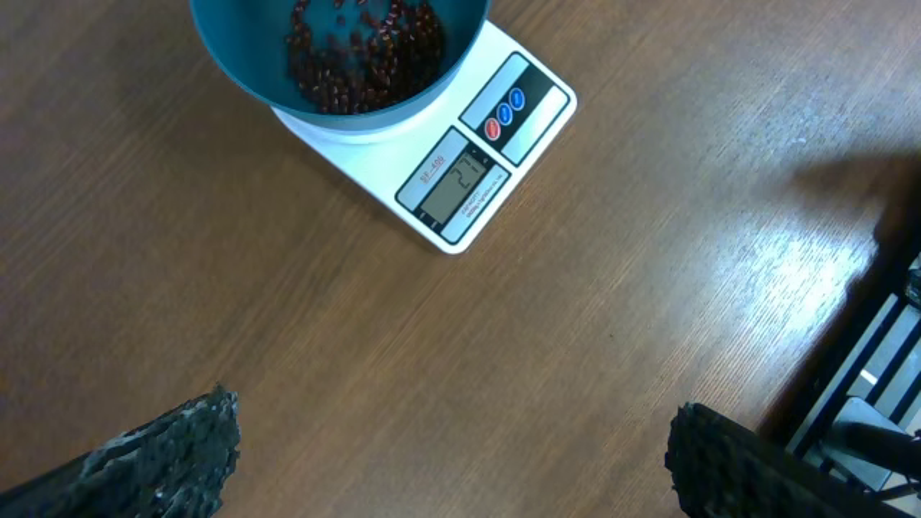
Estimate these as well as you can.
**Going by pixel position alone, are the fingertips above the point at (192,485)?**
yes

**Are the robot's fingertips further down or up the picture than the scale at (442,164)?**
down

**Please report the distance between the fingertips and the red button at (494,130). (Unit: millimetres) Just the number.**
273

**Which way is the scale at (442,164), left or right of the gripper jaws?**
left

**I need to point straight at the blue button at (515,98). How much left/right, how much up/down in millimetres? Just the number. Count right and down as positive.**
40, -28

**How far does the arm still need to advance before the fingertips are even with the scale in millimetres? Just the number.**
256

